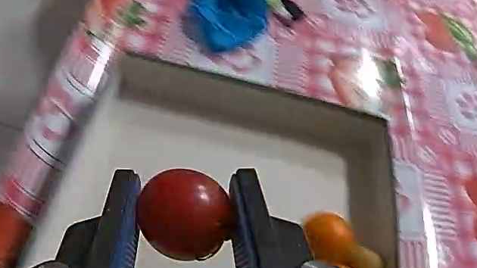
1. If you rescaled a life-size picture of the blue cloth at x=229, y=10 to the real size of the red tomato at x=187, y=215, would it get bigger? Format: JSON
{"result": "no"}
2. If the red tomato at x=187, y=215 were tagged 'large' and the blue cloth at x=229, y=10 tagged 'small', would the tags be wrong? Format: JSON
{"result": "yes"}
